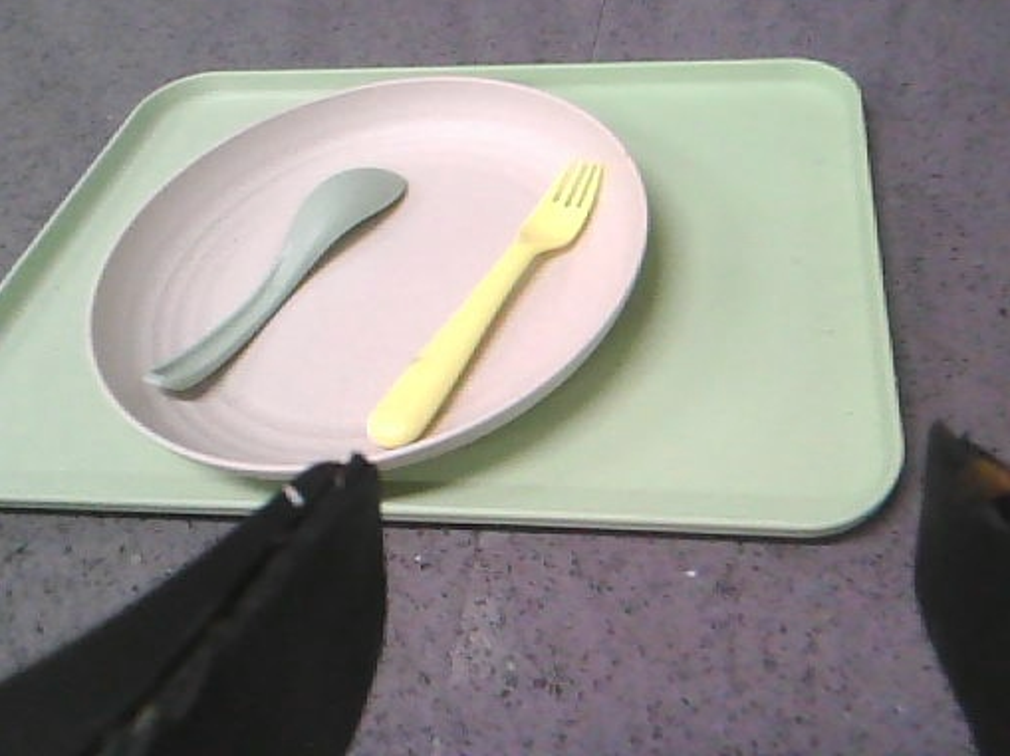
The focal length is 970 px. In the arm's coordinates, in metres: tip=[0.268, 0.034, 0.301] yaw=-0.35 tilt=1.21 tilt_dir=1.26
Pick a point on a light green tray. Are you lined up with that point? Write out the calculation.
Light green tray: at (735, 409)
Spot straight below the gripper: below the picture
Error right in the picture ≈ 0.014 m
Error up in the picture ≈ 0.163 m
Picture right, in the arm's axes = (cos(yaw), sin(yaw)) = (cos(-0.35), sin(-0.35)) = (0.939, -0.343)
Picture up, in the arm's axes = (-sin(yaw), cos(yaw)) = (0.343, 0.939)
Move = error right * picture right + error up * picture up = 0.014 * (0.939, -0.343) + 0.163 * (0.343, 0.939) = (0.069, 0.148) m
Target = tip + move = (0.268, 0.034) + (0.069, 0.148) = (0.337, 0.182) m
Length of the move = sqrt(0.069^2 + 0.148^2) = 0.163 m
Lined up (within 0.02 m)? 0.163 >= 0.02, so no
